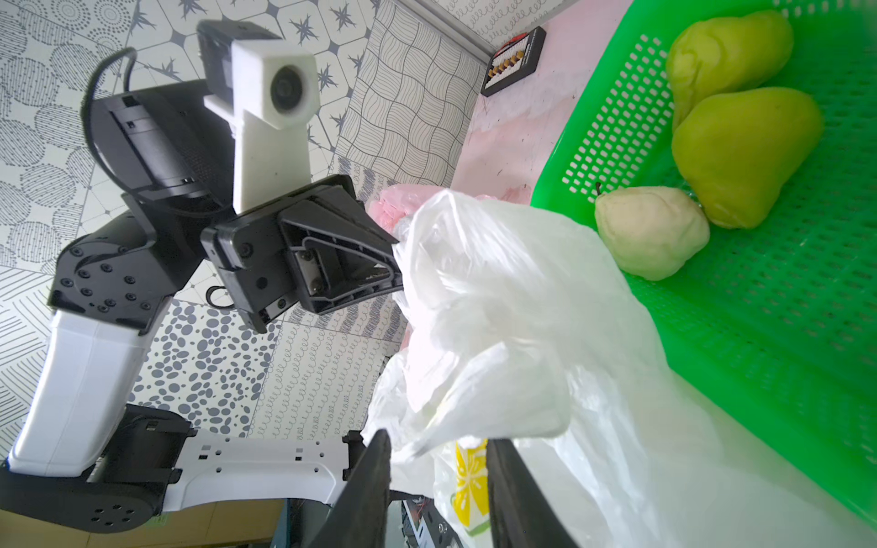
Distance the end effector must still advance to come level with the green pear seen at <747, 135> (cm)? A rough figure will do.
15 cm
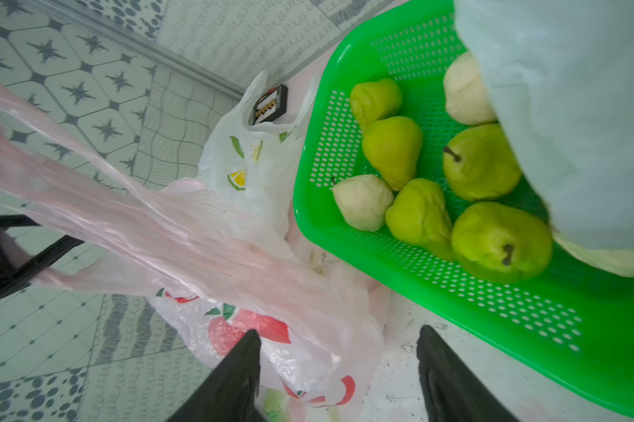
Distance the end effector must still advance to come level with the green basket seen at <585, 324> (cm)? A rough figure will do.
6 cm
